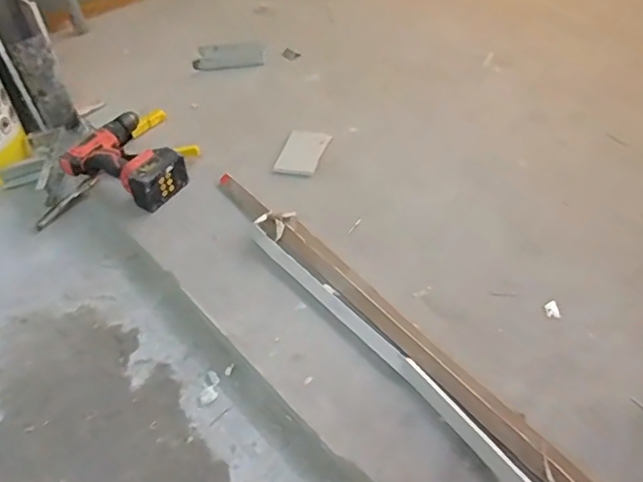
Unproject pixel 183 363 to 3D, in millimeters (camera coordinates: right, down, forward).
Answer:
(-210, 186, 838)

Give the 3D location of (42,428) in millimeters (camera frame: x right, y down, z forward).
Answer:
(-395, 265, 775)

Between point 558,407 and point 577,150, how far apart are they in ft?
1.788

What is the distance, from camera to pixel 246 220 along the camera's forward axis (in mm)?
998

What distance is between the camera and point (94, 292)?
961 mm

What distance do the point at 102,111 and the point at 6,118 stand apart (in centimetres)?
21.3

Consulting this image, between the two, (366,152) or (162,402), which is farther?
(366,152)

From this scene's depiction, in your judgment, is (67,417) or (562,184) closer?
(67,417)

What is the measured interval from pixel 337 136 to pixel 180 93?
1.474 ft

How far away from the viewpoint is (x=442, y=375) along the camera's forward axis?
736 mm

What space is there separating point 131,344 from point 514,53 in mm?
1091

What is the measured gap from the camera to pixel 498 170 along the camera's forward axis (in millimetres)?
1012

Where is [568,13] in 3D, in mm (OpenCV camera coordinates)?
(617, -568, 1375)

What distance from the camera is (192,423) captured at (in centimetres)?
76.8

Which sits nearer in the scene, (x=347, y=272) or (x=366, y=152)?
(x=347, y=272)

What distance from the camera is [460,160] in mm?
1059

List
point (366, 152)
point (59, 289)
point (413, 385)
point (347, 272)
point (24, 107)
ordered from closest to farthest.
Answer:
point (413, 385)
point (347, 272)
point (59, 289)
point (366, 152)
point (24, 107)

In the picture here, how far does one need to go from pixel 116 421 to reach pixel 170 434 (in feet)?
0.285

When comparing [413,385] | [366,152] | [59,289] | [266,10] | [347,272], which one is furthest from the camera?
[266,10]

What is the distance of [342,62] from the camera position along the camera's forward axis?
1486mm

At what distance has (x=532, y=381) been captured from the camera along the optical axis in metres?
0.731

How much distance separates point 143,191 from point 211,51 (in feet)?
2.144

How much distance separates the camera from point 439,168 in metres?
1.054
